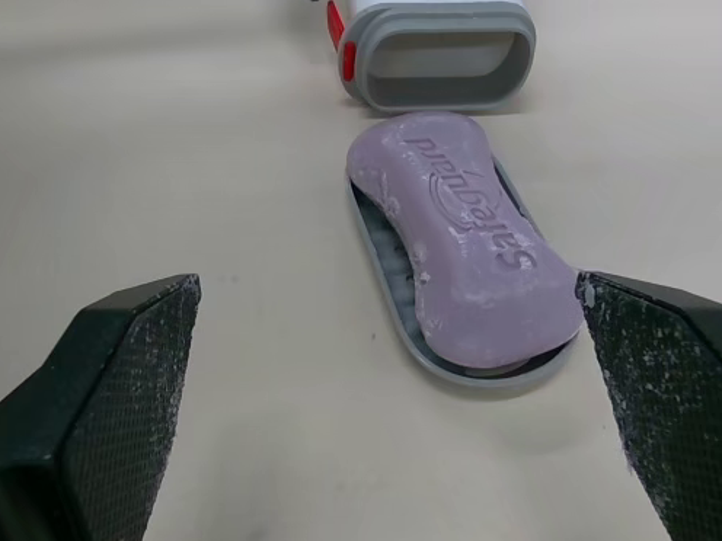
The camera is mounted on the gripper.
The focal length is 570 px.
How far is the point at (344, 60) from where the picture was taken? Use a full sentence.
The estimated depth of the point at (344, 60) from the camera is 8.5 inches.

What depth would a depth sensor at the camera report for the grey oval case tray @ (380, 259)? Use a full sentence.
The grey oval case tray @ (380, 259) sits 7.2 inches from the camera.

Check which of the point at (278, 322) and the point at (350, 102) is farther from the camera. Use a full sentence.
Between the point at (278, 322) and the point at (350, 102), the more distant from the lens is the point at (350, 102).

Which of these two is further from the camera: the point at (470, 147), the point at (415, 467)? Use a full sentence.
Between the point at (470, 147) and the point at (415, 467), the object deeper in the scene is the point at (470, 147).

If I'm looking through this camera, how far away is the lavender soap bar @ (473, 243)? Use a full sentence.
The distance between the camera and the lavender soap bar @ (473, 243) comes out to 6.4 inches.

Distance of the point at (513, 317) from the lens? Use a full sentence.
Measured from the camera, the point at (513, 317) is 6.1 inches away.

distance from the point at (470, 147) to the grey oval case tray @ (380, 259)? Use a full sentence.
The distance from the point at (470, 147) to the grey oval case tray @ (380, 259) is 1.8 inches.

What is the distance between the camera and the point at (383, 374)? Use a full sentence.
The z-distance from the camera to the point at (383, 374) is 6.6 inches.

